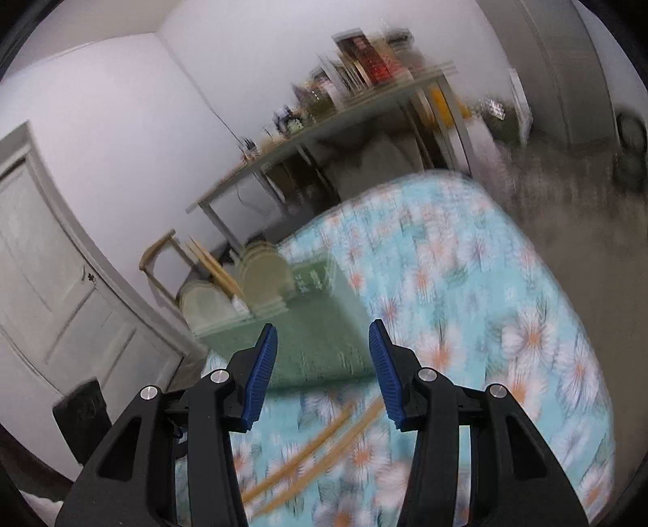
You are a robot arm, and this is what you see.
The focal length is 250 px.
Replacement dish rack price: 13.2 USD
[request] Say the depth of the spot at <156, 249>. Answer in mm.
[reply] approximately 1242 mm
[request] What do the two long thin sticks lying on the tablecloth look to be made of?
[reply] Wood or bamboo
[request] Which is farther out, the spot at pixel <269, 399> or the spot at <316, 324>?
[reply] the spot at pixel <269, 399>
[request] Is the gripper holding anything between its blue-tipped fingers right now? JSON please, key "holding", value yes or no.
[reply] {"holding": "no"}
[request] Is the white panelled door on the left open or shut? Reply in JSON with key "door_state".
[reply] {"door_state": "shut"}
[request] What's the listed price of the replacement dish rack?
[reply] 13.2 USD
